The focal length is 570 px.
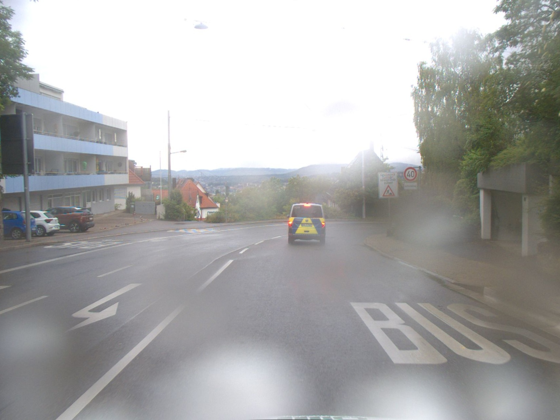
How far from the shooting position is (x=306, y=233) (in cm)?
2682

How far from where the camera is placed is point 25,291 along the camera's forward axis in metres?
11.2

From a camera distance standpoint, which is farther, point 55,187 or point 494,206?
point 55,187

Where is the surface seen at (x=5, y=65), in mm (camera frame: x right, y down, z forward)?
(-8951, -4484, 18608)

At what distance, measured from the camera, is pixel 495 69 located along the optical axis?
11.3m

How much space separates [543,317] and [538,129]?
15.0ft

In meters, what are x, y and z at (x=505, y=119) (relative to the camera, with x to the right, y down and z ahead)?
(7.81, -2.98, 19.39)

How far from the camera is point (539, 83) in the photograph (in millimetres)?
11009

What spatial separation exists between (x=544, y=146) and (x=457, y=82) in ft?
145

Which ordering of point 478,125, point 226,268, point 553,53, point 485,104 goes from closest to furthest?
point 553,53 < point 485,104 < point 226,268 < point 478,125

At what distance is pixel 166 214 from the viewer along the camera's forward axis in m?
54.7

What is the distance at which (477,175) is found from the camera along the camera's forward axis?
24.6 meters

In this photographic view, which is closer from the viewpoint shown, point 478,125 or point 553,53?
point 553,53

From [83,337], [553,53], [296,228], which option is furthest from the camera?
[296,228]

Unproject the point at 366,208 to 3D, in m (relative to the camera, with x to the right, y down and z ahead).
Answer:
(10.83, -0.17, 70.21)

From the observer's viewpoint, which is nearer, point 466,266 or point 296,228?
point 466,266

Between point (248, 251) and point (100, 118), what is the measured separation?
3711 cm

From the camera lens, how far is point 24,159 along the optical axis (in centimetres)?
2464

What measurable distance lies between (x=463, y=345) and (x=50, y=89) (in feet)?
170

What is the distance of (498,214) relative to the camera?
21968mm

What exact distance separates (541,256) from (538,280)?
7.01 feet

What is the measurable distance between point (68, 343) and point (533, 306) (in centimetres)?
678

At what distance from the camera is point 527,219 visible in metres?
17.0
